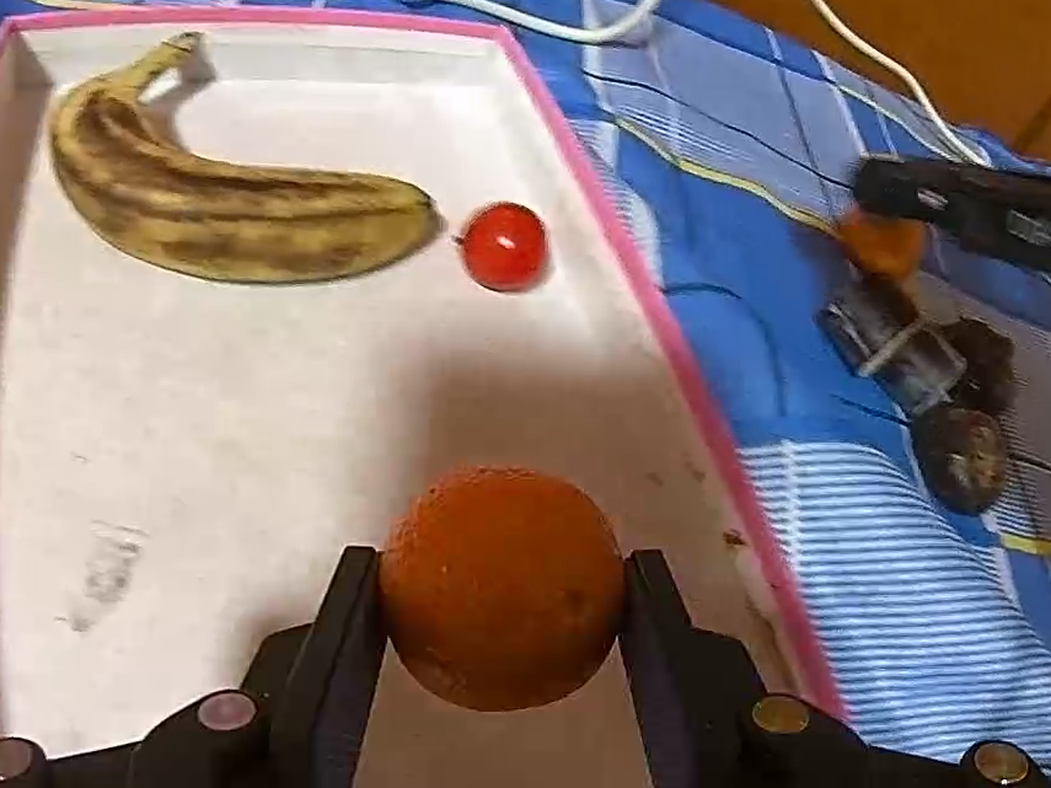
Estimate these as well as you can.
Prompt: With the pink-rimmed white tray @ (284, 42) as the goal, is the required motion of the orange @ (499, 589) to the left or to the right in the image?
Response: Left

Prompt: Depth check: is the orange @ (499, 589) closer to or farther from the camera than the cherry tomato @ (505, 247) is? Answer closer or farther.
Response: Closer

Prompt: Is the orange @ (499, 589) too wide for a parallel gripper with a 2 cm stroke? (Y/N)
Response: Y

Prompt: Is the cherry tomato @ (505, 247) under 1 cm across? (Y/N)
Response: N

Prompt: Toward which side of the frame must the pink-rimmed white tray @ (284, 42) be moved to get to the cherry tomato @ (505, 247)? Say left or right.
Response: Right

